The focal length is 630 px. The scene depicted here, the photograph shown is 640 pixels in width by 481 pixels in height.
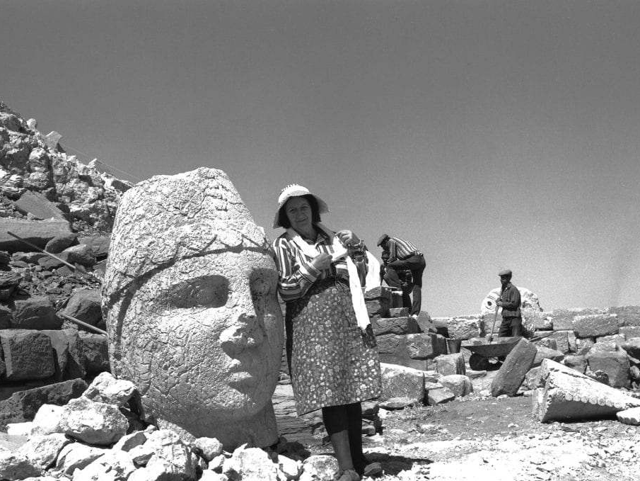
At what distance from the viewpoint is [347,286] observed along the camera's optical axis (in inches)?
157

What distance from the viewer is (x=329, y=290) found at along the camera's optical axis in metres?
3.89

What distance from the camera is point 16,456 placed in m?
3.10

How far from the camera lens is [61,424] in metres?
3.44

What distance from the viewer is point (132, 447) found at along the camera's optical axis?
11.3 ft

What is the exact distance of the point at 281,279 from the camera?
12.9 ft

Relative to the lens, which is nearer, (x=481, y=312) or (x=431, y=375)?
(x=431, y=375)

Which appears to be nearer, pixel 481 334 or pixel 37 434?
pixel 37 434

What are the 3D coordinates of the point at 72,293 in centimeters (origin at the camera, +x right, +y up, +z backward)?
(-327, -70, -829)

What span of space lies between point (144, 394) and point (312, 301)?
1.14 metres

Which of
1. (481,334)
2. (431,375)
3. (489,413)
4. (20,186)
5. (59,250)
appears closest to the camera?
(489,413)

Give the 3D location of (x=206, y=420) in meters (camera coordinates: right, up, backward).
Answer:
(-0.66, -1.05, -3.69)

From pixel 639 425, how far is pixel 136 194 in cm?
442

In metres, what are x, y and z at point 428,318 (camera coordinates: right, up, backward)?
(2.15, -1.54, -12.45)

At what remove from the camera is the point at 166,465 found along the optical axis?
10.5 feet

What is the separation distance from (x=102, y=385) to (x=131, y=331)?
0.35 m

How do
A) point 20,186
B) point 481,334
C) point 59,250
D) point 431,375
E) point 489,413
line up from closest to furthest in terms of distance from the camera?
point 489,413 → point 431,375 → point 59,250 → point 481,334 → point 20,186

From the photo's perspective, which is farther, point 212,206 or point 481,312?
point 481,312

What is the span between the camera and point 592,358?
310 inches

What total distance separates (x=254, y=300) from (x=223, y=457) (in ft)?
3.06

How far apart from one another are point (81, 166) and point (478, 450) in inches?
862

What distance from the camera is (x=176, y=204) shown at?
12.5 ft

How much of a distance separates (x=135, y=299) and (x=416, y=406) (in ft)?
14.1
